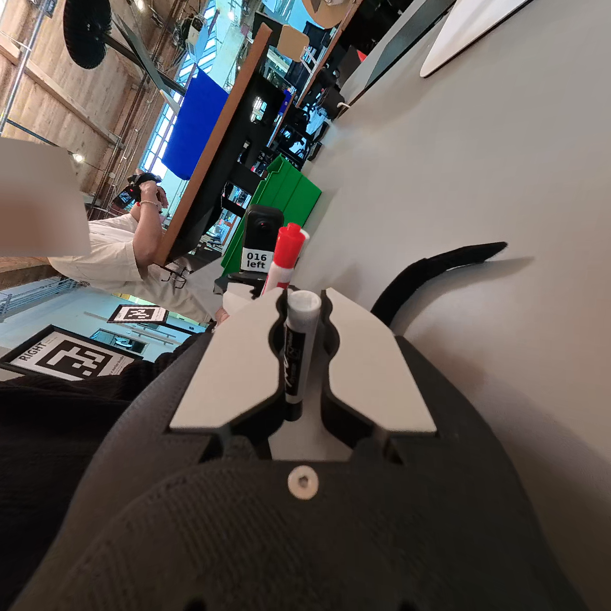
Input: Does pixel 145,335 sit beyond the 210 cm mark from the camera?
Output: yes
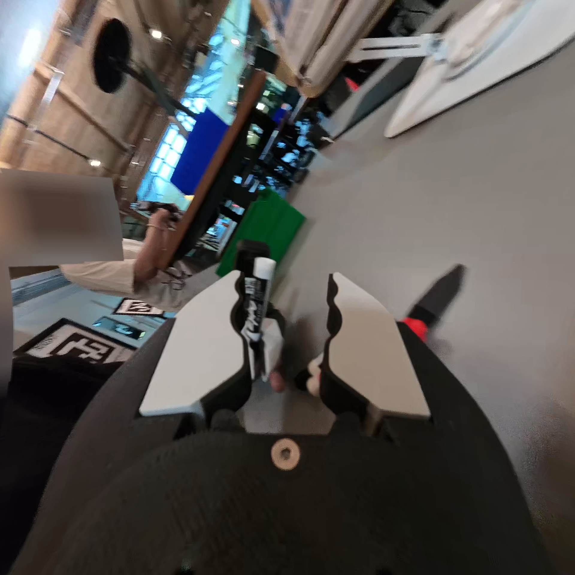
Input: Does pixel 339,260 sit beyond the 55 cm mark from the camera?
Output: no
